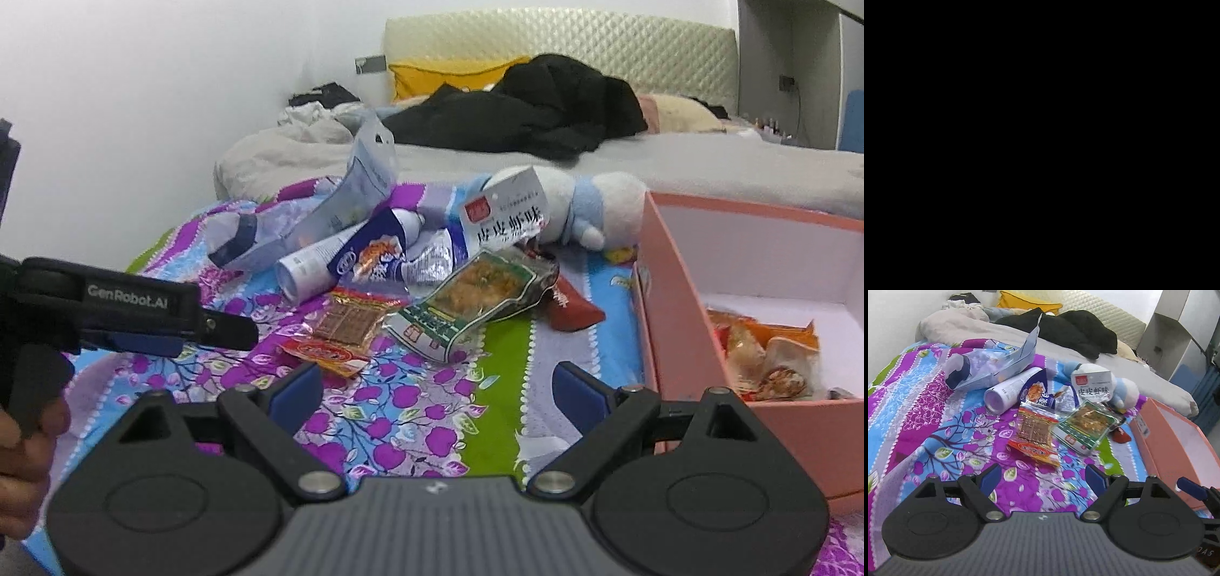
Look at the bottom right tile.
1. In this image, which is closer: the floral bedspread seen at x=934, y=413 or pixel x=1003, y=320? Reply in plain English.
The floral bedspread seen at x=934, y=413, it seems.
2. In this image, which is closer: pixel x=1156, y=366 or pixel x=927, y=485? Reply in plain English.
Pixel x=927, y=485, it seems.
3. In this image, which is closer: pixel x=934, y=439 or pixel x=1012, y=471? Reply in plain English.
Pixel x=934, y=439, it seems.
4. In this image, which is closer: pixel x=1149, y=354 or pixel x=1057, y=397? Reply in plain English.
Pixel x=1057, y=397, it seems.
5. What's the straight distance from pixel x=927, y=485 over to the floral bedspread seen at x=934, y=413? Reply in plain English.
Close to 24.8 cm.
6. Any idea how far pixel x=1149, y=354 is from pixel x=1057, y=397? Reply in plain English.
Just about 220.5 cm.
